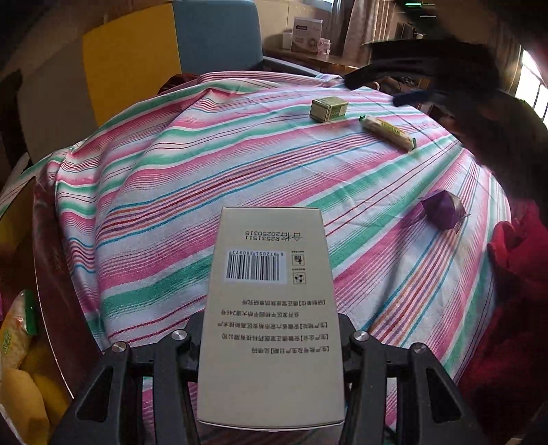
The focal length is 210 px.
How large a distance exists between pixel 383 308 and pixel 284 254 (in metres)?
0.093

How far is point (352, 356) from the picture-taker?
0.066 m

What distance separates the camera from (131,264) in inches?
4.82

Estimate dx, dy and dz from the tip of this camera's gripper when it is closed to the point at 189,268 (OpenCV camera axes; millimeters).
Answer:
(-52, -16, 1)

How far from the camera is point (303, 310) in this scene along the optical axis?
7.0 centimetres

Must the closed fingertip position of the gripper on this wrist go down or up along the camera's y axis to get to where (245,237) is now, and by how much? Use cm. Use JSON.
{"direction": "up", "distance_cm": 3.5}

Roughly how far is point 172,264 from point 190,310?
0.118 feet

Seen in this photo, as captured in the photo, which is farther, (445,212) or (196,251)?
(445,212)

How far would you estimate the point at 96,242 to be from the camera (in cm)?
12.5

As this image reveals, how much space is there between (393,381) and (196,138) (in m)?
0.298

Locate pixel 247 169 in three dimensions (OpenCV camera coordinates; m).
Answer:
(-0.021, -0.067, 0.195)

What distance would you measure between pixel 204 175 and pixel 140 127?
0.178m

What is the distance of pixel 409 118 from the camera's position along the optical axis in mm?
381

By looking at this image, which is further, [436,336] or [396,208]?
[396,208]

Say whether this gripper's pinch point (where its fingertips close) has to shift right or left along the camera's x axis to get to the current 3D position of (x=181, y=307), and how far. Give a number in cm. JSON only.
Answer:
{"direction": "left", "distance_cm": 5.3}

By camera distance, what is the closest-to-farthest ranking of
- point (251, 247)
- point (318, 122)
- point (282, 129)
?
1. point (251, 247)
2. point (282, 129)
3. point (318, 122)

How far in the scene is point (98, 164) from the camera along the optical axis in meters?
0.205

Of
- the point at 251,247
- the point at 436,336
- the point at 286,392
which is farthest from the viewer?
the point at 436,336

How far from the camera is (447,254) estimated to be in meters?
0.154

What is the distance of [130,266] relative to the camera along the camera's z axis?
12.1cm

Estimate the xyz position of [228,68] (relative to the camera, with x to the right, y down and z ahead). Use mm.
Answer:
(-164, -692, 637)

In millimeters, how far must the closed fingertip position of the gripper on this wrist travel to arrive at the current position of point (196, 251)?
57

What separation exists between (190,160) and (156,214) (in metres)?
0.078

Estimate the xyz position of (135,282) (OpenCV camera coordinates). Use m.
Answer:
(-0.088, 0.028, 0.116)

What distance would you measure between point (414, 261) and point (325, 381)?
144mm

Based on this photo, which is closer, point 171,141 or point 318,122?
point 171,141

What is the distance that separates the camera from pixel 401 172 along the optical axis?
22.3cm
